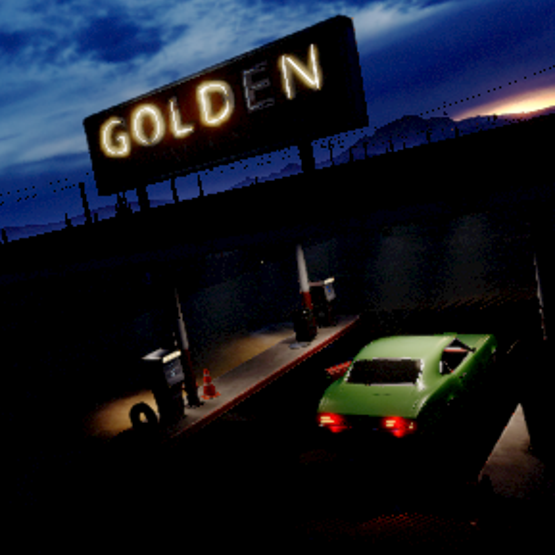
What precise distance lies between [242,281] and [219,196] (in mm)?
25183

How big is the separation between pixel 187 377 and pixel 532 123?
9.57m

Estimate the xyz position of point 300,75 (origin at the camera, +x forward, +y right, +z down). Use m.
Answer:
(9.70, 0.29, -3.02)

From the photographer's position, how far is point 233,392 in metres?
14.9

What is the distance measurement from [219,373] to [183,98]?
29.3 feet

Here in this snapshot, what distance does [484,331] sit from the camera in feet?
58.3

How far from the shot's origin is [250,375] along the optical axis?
1617 cm

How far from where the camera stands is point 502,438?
10.5 m

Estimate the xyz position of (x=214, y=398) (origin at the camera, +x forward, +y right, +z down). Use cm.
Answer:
(1464, -151, 290)

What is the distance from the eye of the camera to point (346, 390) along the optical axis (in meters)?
11.1

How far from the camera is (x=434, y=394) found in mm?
10466

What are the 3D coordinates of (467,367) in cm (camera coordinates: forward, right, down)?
(1196, 332, 164)

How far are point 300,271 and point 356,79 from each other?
10212mm

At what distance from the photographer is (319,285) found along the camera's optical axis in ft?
65.5

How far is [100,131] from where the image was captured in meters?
11.8

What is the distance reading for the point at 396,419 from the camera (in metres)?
10.1
